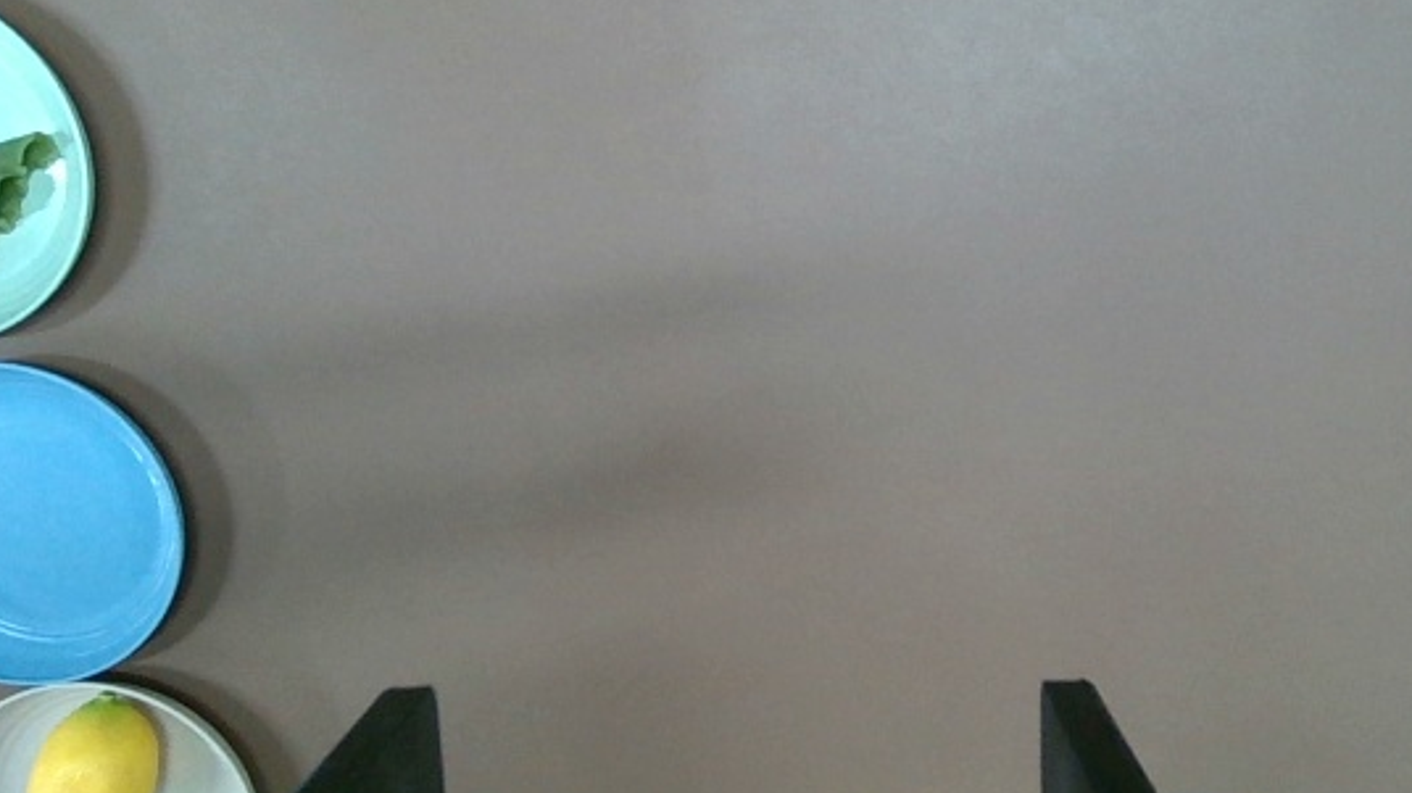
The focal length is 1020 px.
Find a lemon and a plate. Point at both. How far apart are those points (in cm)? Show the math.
Lemon: pixel (101, 757), depth ≈ 58.9 cm
Plate: pixel (72, 525), depth ≈ 60.6 cm
Offset across the image ≈ 13.5 cm
Depth offset = 60.6 - 58.9 = 1.7 cm
Straight-line distance = √(offset across the image² + depth offset²) = √(13.5² + 1.7²) = 13.6 cm
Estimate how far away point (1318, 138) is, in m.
0.554
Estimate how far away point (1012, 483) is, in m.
0.593
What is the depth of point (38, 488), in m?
0.603
